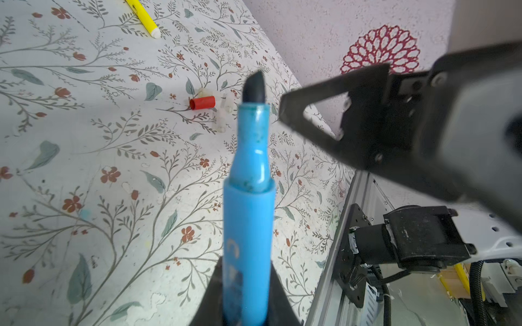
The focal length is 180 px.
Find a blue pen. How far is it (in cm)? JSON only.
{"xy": [249, 188], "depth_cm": 4.7}
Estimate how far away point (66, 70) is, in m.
0.20
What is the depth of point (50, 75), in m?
0.19
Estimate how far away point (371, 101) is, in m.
0.12
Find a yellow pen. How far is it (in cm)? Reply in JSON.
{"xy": [151, 27], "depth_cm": 28.2}
